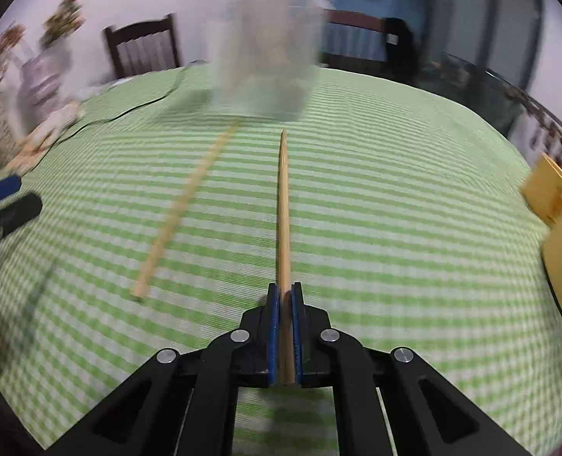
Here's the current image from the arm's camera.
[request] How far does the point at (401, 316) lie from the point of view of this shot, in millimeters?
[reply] About 121 mm
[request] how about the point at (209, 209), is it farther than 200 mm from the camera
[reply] No
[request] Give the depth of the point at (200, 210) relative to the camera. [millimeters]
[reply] About 171 mm
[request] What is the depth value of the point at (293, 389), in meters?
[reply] About 0.097 m
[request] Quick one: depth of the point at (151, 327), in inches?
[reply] About 4.4 in
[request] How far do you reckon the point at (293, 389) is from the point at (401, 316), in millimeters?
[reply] About 75 mm
